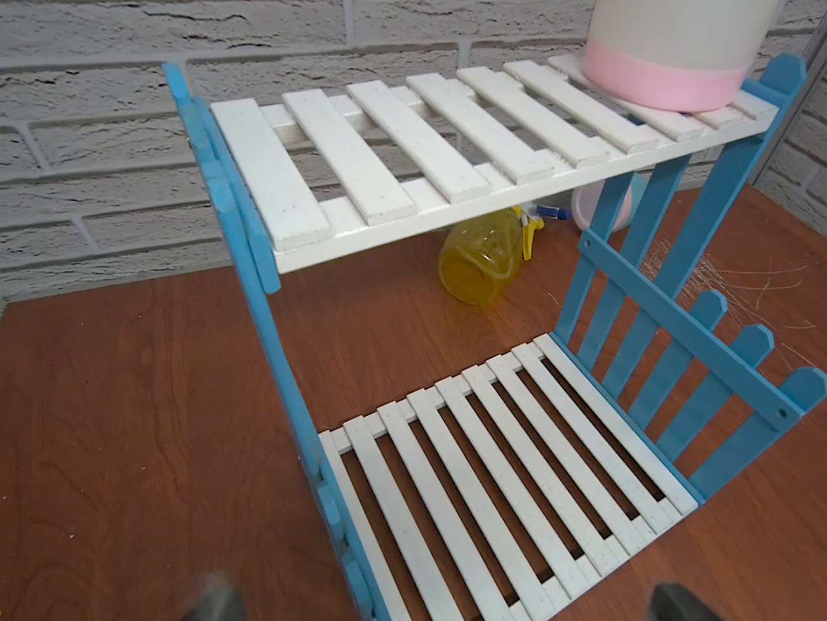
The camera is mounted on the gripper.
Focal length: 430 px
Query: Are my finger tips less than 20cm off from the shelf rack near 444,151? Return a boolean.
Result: True
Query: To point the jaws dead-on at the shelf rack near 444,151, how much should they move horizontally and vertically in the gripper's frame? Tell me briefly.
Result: Move 0.3cm left and 7.8cm up.
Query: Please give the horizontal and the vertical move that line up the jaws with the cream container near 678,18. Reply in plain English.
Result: 10.2cm right and 12.7cm up to line up with the cream container near 678,18.
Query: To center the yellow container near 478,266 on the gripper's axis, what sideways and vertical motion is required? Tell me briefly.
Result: Move 3.2cm right and 4.8cm down.
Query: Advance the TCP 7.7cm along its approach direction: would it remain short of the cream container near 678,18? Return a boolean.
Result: True
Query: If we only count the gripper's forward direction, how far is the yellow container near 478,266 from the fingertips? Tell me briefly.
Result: Roughly 41.8cm ahead of the tips.
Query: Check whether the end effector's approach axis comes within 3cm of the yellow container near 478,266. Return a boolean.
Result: False
